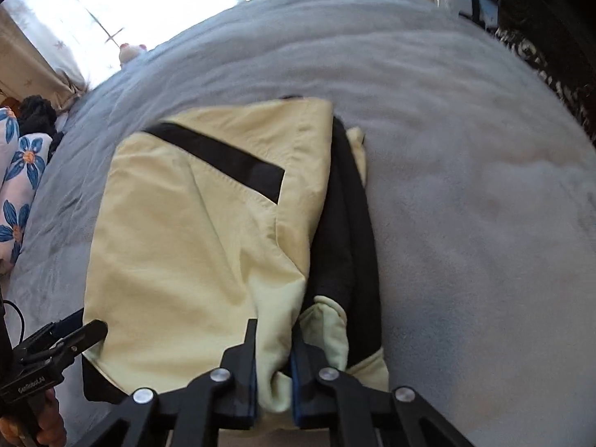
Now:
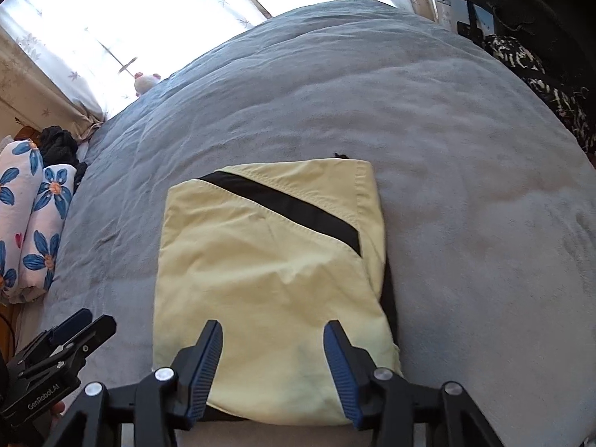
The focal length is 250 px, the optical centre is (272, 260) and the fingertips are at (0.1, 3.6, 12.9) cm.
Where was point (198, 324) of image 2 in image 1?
[125, 293]
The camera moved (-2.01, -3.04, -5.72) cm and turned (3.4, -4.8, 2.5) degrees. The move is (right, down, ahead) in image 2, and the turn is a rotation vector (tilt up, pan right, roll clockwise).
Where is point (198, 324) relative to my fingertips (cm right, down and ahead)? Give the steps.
Match in image 1: (125, 293)
Lens distortion: too large to triangulate
Depth ≈ 25.6 cm
Right of the camera ≈ -8.0 cm
Down from the camera ≈ 7.0 cm
From the fingertips = (right, down, depth) - fingertips = (-8.0, 7.0, 25.6) - (0.1, 3.6, 12.9) = (-8.1, 3.4, 12.7) cm
Between the fingers? no
